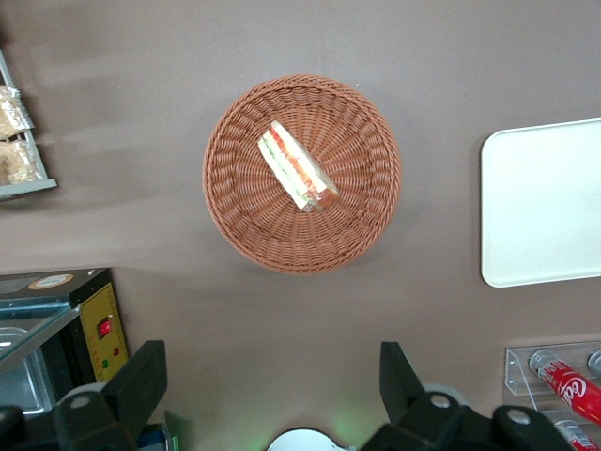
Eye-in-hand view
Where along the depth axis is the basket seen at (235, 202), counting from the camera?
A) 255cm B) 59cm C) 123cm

B) 59cm

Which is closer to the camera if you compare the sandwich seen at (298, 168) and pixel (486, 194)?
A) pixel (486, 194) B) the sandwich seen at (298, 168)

B) the sandwich seen at (298, 168)

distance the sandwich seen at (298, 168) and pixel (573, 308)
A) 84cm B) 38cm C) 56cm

C) 56cm

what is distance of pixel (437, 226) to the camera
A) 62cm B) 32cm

A) 62cm

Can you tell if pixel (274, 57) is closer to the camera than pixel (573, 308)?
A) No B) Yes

B) Yes

